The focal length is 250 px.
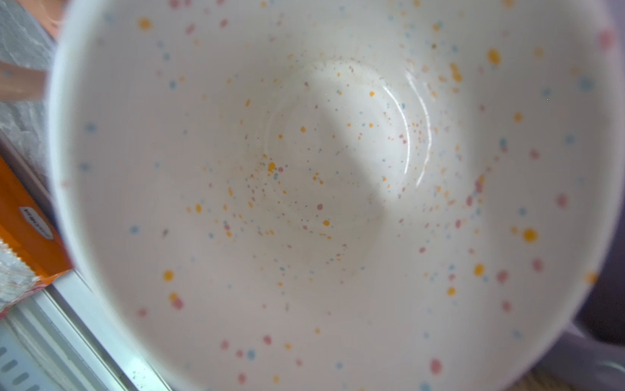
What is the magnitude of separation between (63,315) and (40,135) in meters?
0.11

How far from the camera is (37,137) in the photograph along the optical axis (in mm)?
159

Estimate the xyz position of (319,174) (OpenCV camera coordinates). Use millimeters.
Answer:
(4, -10, 124)

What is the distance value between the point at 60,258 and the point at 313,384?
0.17 metres

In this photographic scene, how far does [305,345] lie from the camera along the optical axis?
0.07 metres

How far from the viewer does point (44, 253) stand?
0.497 ft

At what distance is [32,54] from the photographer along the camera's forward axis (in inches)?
5.76

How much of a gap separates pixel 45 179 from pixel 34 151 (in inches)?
0.63

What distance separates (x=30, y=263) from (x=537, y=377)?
8.82 inches

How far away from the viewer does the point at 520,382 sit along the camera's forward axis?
0.08 metres

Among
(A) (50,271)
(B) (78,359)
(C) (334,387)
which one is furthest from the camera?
(B) (78,359)

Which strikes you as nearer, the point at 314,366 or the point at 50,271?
the point at 314,366

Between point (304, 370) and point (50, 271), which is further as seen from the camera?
point (50, 271)

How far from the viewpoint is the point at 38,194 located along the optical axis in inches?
6.60

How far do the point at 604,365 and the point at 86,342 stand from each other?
0.883 ft

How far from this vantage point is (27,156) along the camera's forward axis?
0.16m

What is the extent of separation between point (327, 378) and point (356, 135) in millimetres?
88

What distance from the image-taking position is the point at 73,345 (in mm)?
193

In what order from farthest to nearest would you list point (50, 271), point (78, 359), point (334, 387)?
point (78, 359) → point (50, 271) → point (334, 387)

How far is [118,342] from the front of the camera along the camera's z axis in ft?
0.62

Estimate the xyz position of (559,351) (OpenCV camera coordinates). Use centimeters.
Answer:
(7.0, 4.1, 7.0)

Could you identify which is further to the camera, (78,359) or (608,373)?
(78,359)

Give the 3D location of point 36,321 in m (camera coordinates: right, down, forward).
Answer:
(-0.186, 0.079, 0.191)
